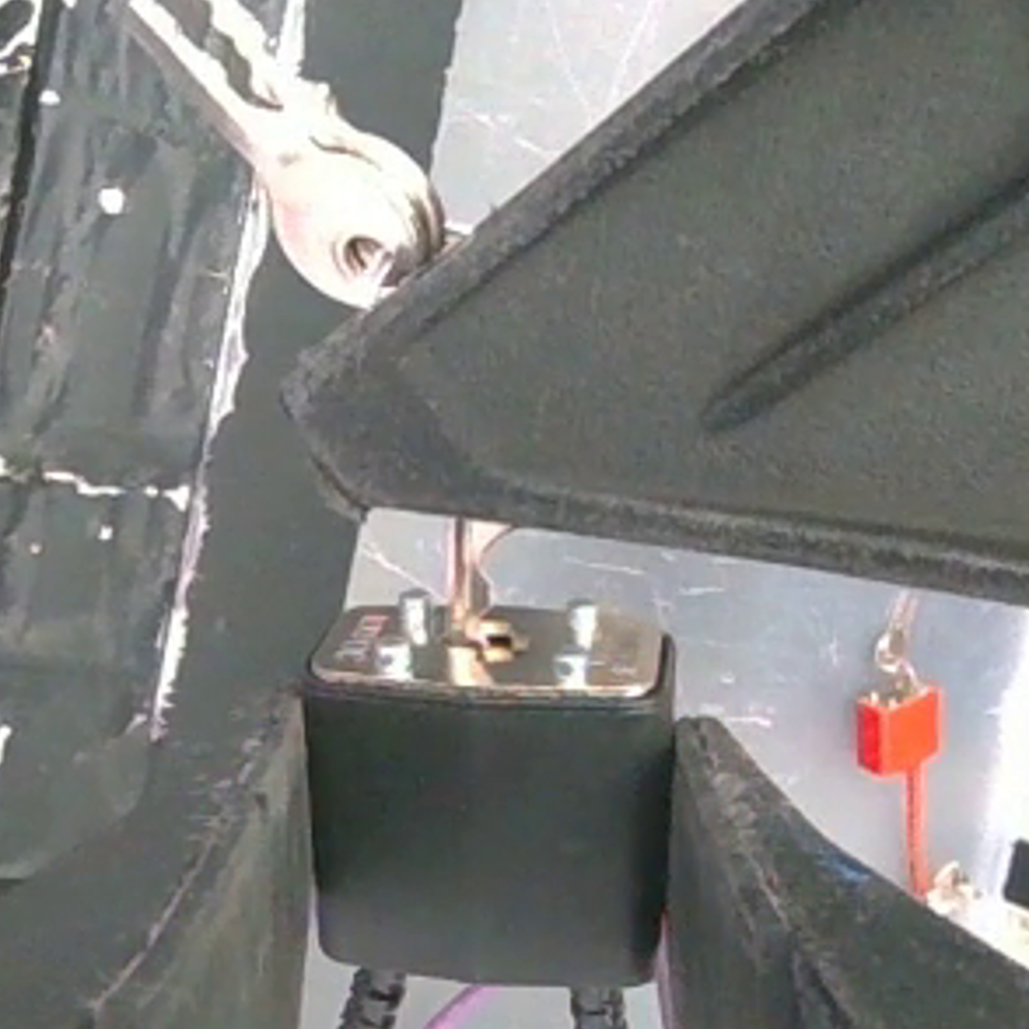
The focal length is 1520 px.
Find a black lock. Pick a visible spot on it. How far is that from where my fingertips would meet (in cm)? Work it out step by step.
Where the fingertips would meet: at (484, 734), depth ≈ 14.9 cm
Black lock: at (488, 729), depth ≈ 13.0 cm
Forward = object depth - fingertip depth = 13.0 - 14.9 = -1.9 cm
Right of the fingertips ≈ 0.1 cm
Down from the fingertips ≈ -0.3 cm
Distance = sqrt(forward^2 + right^2 + down^2) = sqrt((-1.9)^2 + 0.1^2 + (-0.3)^2) = 1.9 cm
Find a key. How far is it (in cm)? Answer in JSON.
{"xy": [355, 208], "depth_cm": 12.8}
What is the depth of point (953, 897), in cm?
67.3
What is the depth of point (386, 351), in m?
0.125
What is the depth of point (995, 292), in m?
0.113
